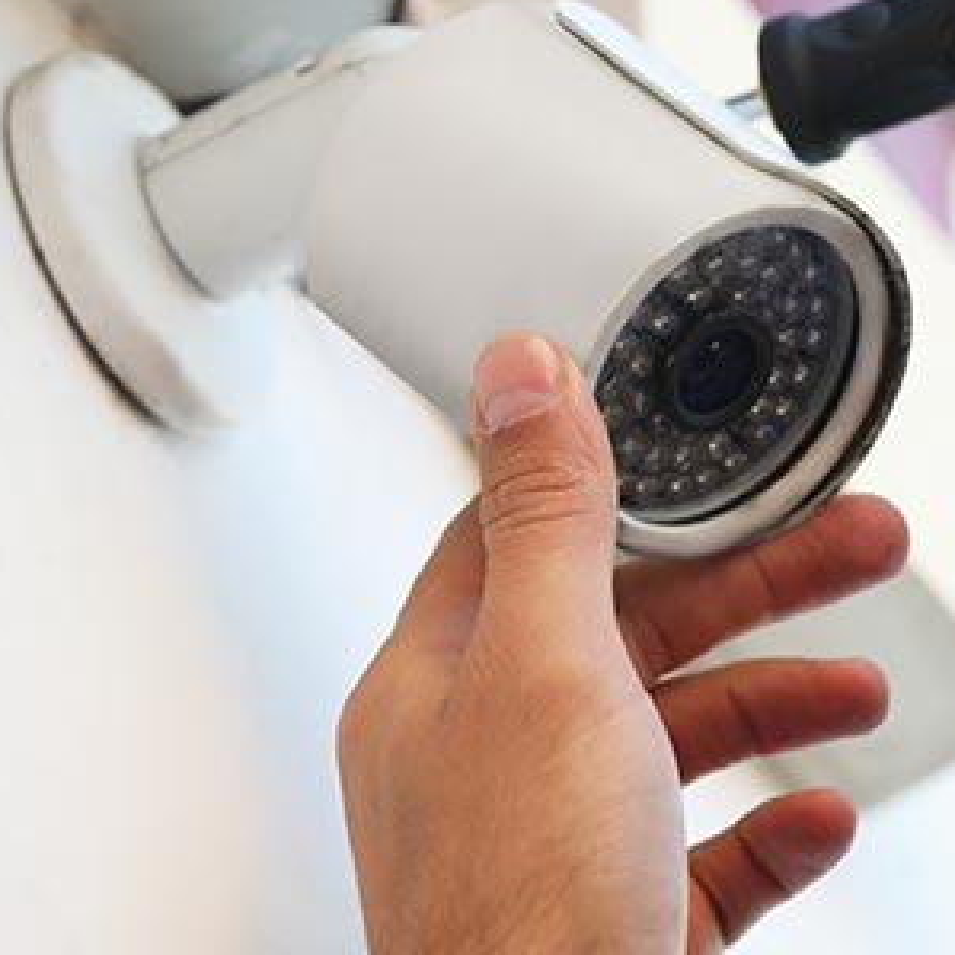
1. What's the depth to the white mounting plate?
64.6 centimetres
2. In the actual world, the white mounting plate at (126, 247) is how far from the camera lens at (726, 372)?
11.8 centimetres
3. How long would a straight line from the white security camera at (487, 247) to point (665, 656) be?
10.0 centimetres
4. Check whether point (183, 1) lies at a greater depth than the white security camera at (487, 247). Return a boolean.
True
5. What's the distance from my viewpoint to point (4, 768)?
57.5 centimetres
6. Give me the range from the camera to the camera lens at (726, 372).
60.4 centimetres
7. Camera-to-point (665, 656) range?
64.1 centimetres
8. Distance of point (400, 103) from the lens?
59.7 centimetres
